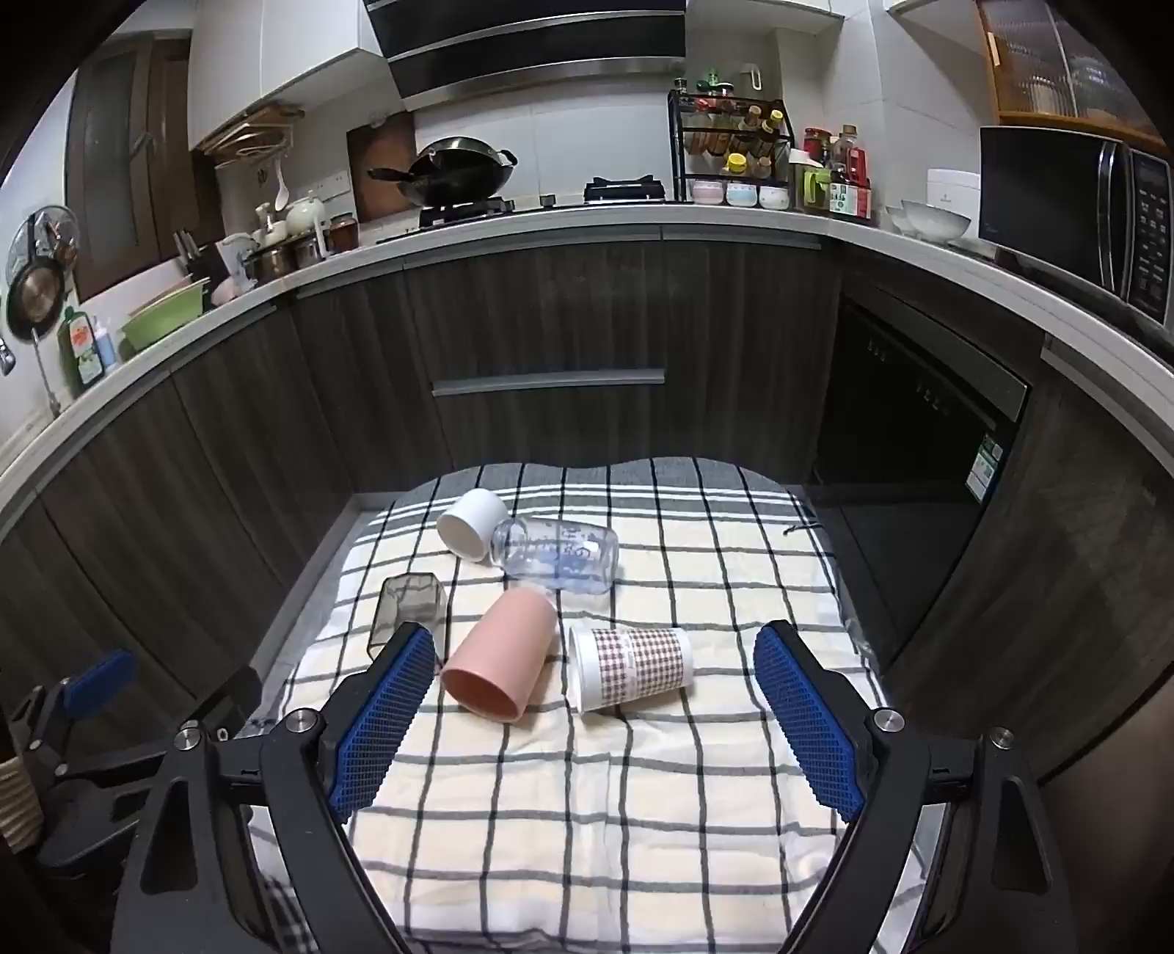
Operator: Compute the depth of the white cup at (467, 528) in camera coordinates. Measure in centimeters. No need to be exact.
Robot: About 47 centimeters.
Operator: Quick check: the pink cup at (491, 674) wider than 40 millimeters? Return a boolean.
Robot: True
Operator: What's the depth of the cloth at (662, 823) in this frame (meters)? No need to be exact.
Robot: Close to 0.27 meters.
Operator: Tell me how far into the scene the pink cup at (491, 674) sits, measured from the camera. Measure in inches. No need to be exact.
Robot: Looks like 12 inches.
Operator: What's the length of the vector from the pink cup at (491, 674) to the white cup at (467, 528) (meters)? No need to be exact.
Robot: That's roughly 0.20 meters.
